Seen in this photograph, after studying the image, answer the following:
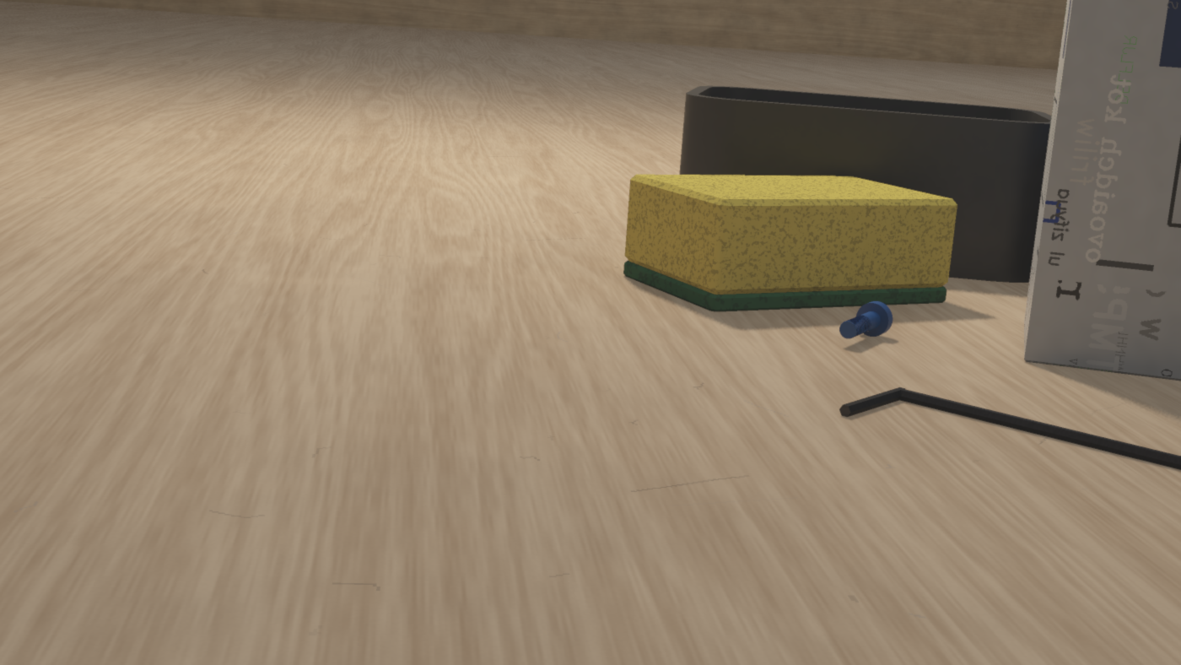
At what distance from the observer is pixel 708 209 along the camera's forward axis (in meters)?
0.514

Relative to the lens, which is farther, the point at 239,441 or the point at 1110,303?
the point at 1110,303

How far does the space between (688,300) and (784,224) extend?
4.3cm

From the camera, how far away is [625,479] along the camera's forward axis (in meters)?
0.328

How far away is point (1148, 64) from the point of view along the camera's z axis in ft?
1.457

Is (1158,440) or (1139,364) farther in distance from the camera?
(1139,364)

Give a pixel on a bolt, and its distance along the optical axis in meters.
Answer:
[868, 321], 0.482 meters

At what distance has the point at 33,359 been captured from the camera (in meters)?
0.394

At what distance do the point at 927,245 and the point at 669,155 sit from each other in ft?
1.662

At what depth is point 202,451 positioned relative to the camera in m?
0.328

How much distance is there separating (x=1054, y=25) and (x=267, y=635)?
4.251 m

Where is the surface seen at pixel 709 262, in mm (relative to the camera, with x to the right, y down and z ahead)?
(41, -24, 515)

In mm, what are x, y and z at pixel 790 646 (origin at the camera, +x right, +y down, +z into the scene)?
(33, 52, 248)

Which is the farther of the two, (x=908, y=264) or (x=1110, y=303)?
(x=908, y=264)

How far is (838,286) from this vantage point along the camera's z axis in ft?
1.761

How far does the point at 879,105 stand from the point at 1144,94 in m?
0.272

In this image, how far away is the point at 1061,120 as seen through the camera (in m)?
0.454

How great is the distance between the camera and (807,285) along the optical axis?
1.739 ft
